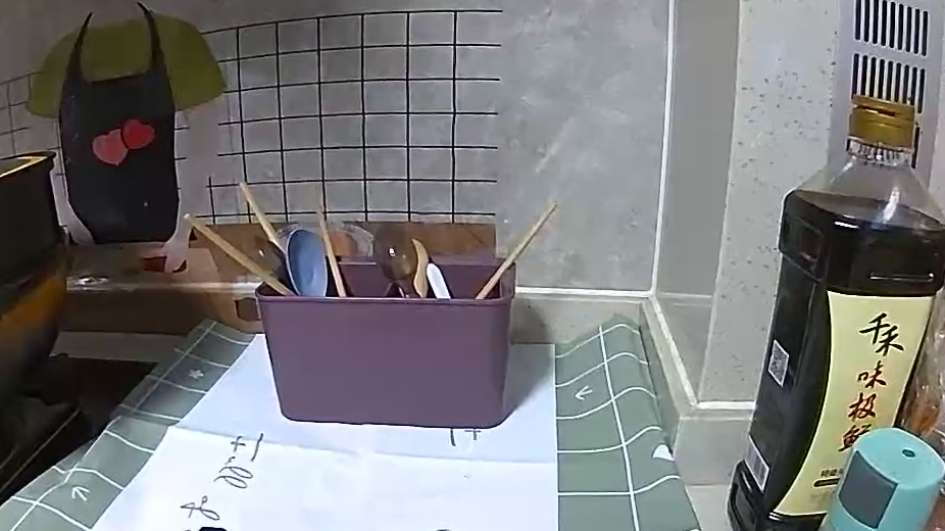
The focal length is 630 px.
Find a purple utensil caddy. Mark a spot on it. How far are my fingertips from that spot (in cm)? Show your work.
Where the fingertips would meet: pixel (503, 524), depth: about 12.9 cm
Purple utensil caddy: pixel (374, 356), depth: about 44.6 cm
Ahead = object depth - fingertip depth = 44.6 - 12.9 = 31.7 cm
Right of the fingertips: about -9.1 cm
Down from the fingertips: about -3.2 cm
Distance = sqrt(ahead^2 + right^2 + down^2) = sqrt(31.7^2 + (-9.1)^2 + (-3.2)^2) = 33.1 cm
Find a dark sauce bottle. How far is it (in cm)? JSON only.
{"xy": [866, 242], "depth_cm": 24.8}
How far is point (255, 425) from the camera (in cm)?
46.0
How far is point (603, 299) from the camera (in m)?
0.57
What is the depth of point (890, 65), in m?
0.29
